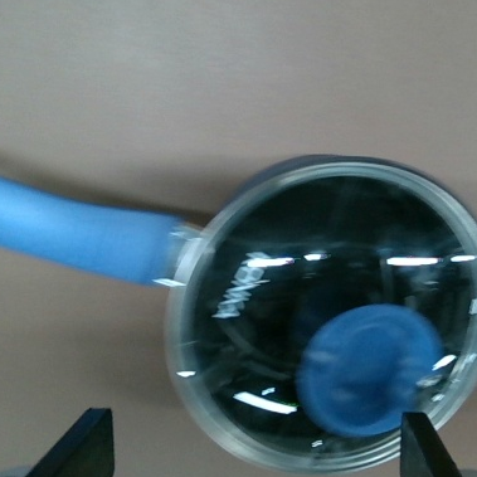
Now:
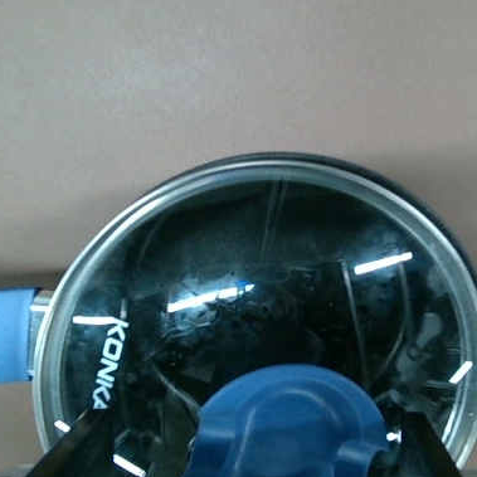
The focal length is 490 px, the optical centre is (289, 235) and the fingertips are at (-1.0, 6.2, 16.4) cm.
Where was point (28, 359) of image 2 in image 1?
[162, 270]
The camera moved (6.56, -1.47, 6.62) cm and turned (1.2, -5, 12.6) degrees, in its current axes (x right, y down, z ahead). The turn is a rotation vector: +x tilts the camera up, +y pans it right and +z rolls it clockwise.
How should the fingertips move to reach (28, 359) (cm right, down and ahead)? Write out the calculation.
Same point in image 1: (162, 270)
Lens distortion: small
Corrected for the turn = (162, 270) rotated by (-1.2, 5, -12.6) degrees = (218, 301)
Parallax in x = 218 - 28 = 190 px
Pixels from centre = 218 - 289 = -71 px
Depth = (focal length * move right - pixels from centre * move ahead) / parallax = (490 * 6.56 - (-71) * 6.62) / 190 = (3214.4 - (-470.02)) / 190 = 3684.42 / 190 = 19.4 cm
Right of the camera: about -10.5 cm
Down from the camera: about 4.9 cm
From the fingertips = (right, down, depth) - fingertips = (-10.5, 4.9, 19.4) - (-1.0, 6.2, 16.4) = (-9.5, -1.3, 3.0) cm
Between the fingers? no
